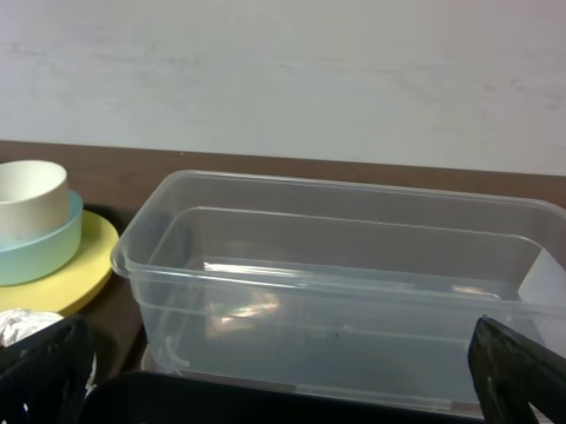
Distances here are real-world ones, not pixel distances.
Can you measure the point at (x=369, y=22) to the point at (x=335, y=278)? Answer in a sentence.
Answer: The straight-line distance between the point at (x=369, y=22) and the point at (x=335, y=278) is 0.349 meters.
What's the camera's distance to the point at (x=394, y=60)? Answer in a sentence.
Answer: The point at (x=394, y=60) has a depth from the camera of 0.527 meters.
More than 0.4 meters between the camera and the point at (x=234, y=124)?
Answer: yes
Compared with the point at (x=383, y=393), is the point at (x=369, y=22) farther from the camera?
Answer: yes
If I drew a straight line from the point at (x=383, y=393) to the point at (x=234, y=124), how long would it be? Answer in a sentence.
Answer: The direct distance between the point at (x=383, y=393) and the point at (x=234, y=124) works out to 0.437 meters.
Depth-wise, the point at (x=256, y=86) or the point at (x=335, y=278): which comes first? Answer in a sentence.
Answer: Checking the point at (x=256, y=86) against the point at (x=335, y=278), the one with less depth is the point at (x=335, y=278).
